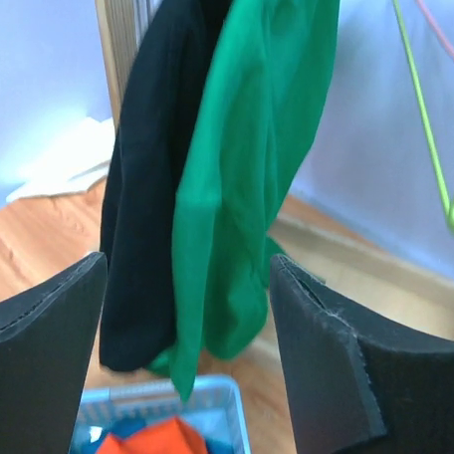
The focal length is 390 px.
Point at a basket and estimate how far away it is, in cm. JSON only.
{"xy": [213, 411], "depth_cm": 49.0}
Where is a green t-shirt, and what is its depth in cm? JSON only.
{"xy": [284, 28], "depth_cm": 32.3}
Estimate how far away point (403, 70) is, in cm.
52.4
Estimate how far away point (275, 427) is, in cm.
48.4
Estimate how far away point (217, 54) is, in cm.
20.4
